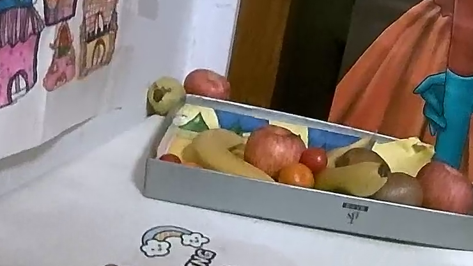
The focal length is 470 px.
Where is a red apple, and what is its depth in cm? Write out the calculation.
Pixel: (271, 147)
Edge pixels: (250, 135), (296, 162)
Size in pixels = √((296 − 250)² + (162 − 135)²) = 53 px
Physical size ≈ 5.1 cm
Depth = focal length × physical size / size in pixels = 470 × 5.1 / 53 = 45.2 cm
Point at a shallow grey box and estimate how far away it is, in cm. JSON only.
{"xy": [168, 181], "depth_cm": 40.4}
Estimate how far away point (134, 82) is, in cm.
57.8
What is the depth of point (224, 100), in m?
0.63
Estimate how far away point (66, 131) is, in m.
0.45
